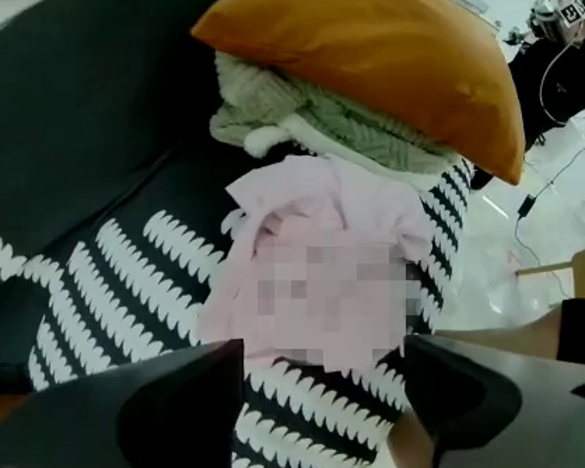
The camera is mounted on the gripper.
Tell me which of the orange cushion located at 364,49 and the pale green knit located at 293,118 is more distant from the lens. The pale green knit, I'd say.
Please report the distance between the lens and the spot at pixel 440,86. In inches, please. Around 7.8 in.
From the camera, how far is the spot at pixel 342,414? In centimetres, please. Its depth is about 20.3 cm.
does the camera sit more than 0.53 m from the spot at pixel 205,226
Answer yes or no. No
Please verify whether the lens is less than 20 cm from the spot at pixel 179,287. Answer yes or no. No
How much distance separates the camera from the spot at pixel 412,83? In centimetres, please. Roughly 20.9 cm.
